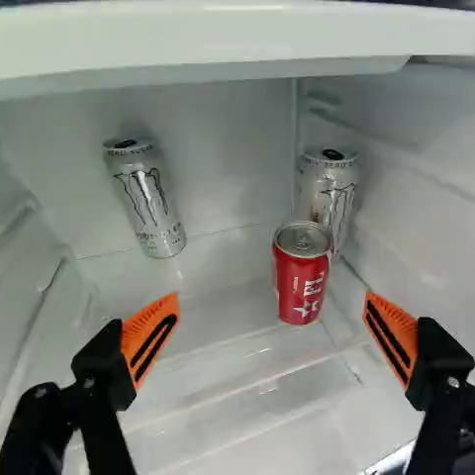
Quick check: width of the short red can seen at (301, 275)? 0.047 m.
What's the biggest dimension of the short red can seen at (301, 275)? 0.108 m.
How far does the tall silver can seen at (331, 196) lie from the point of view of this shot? 0.234 m.
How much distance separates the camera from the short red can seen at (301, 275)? 0.206 m.
